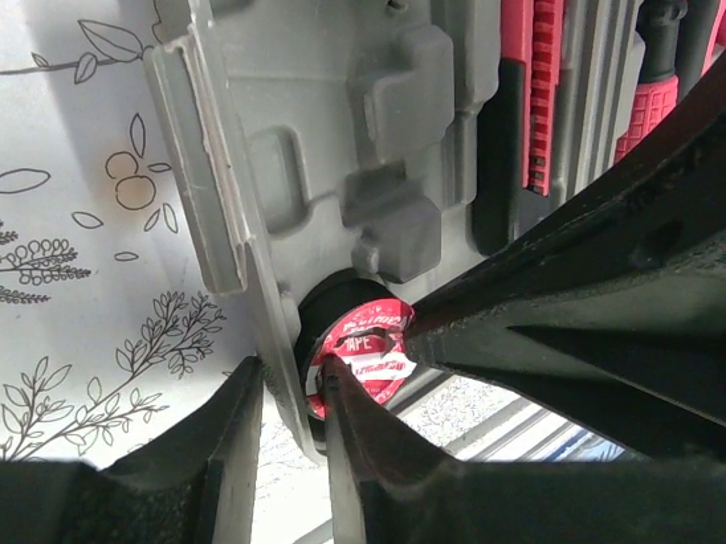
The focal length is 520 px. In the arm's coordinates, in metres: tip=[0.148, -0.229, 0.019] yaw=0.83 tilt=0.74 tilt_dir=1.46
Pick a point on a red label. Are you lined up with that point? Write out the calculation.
Red label: at (364, 338)
Spot straight below the gripper: (291, 366)
Offset right in the picture ≈ 0.024 m
Offset up in the picture ≈ 0.004 m
Picture right, in the arm's axes = (cos(yaw), sin(yaw)) = (cos(0.83), sin(0.83)) = (0.675, 0.738)
Picture up, in the arm's axes = (-sin(yaw), cos(yaw)) = (-0.738, 0.675)
Move = offset right * picture right + offset up * picture up = 0.024 * (0.675, 0.738) + 0.004 * (-0.738, 0.675) = (0.013, 0.020) m
Target = tip + move = (0.148, -0.229) + (0.013, 0.020) = (0.161, -0.209) m
Length of the move = sqrt(0.013^2 + 0.020^2) = 0.024 m
Lined up (within 0.02 m)? 0.024 >= 0.02, so no
